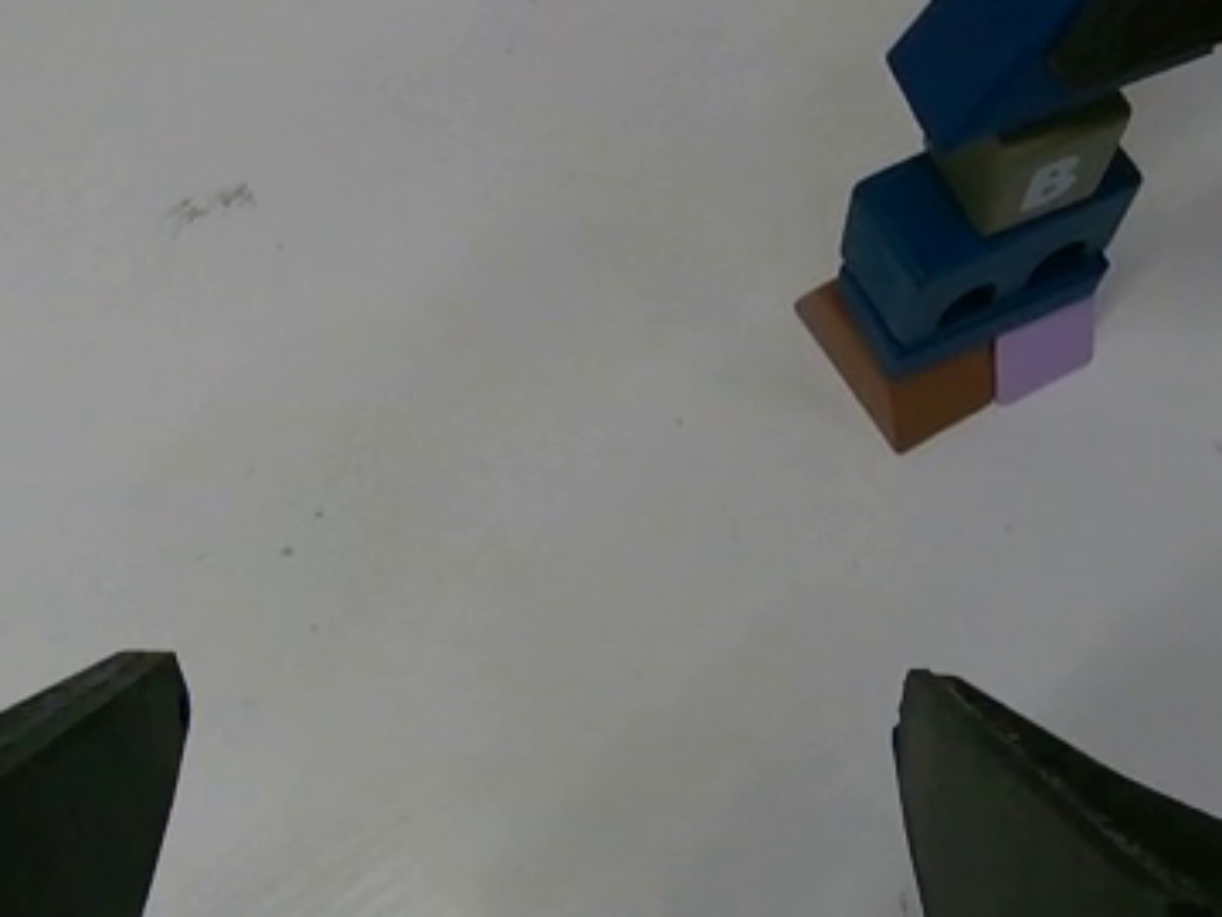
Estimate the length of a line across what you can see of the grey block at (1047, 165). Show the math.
Actual size ≈ 3.5 cm
Edge pixels: (956, 195), (1121, 142)
Size in pixels = √((1121 - 956)² + (195 - 142)²) = 173 px
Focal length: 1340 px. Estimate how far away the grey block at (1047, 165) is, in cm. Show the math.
Depth = focal length × actual size / size in pixels = 1340 × 3.5 / 173 = 27.1 cm
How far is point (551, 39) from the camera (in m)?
0.407
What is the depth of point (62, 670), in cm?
34.5
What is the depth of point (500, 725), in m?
0.333
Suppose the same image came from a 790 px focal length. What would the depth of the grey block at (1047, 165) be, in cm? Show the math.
Depth = focal length × actual size / size in pixels = 790 × 3.5 / 173 = 16.0 cm
